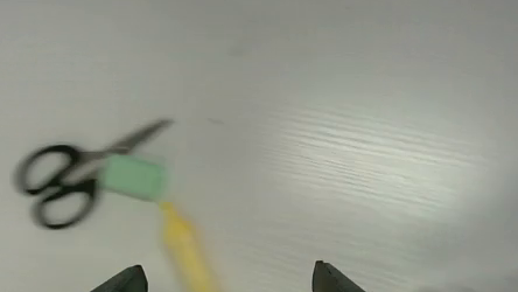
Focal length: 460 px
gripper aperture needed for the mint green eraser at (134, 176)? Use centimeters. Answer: ~2.6 centimeters
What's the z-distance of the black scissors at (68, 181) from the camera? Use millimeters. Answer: ~323 millimeters
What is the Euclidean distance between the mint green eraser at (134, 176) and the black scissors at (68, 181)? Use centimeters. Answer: ~5.4 centimeters
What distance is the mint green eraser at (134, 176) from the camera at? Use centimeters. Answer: ~30.5 centimeters
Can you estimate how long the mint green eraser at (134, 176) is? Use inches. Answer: ~1.7 inches
